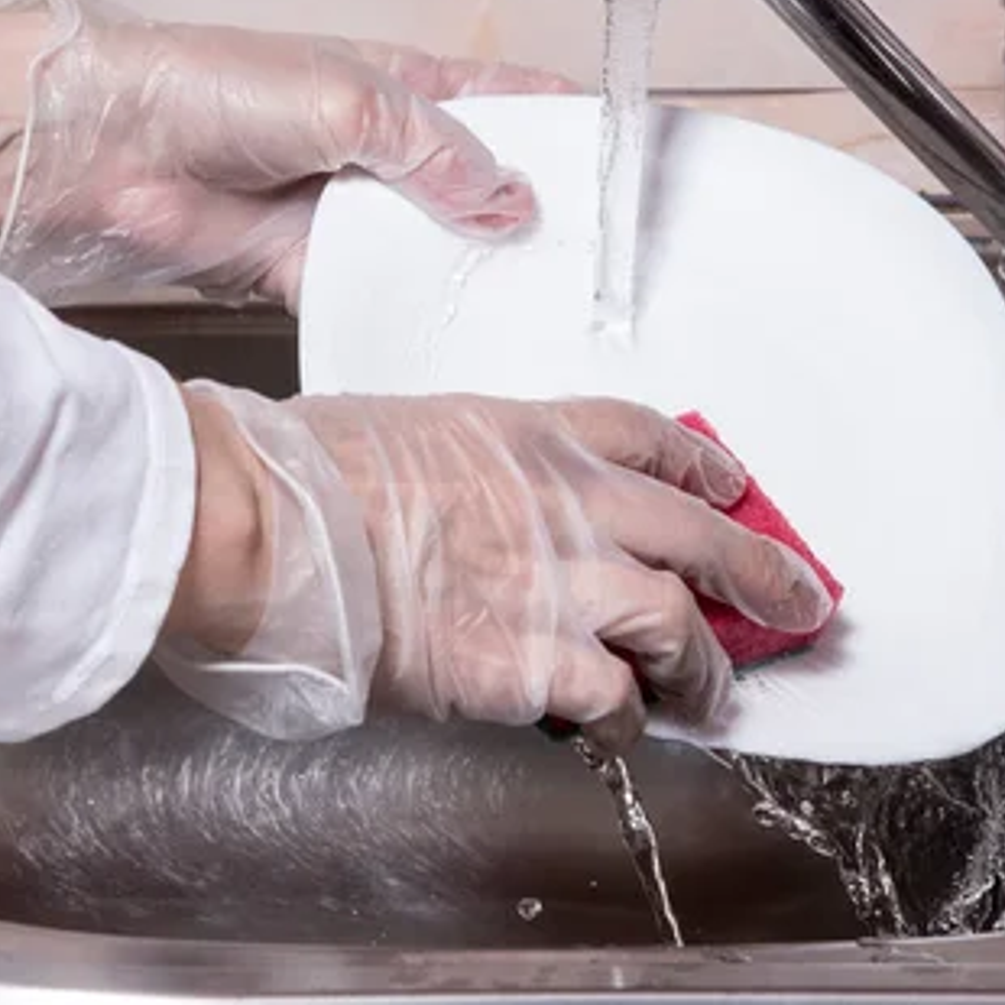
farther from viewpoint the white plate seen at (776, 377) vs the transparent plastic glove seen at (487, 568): white plate
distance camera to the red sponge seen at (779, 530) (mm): 1020
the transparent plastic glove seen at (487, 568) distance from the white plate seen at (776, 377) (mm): 190
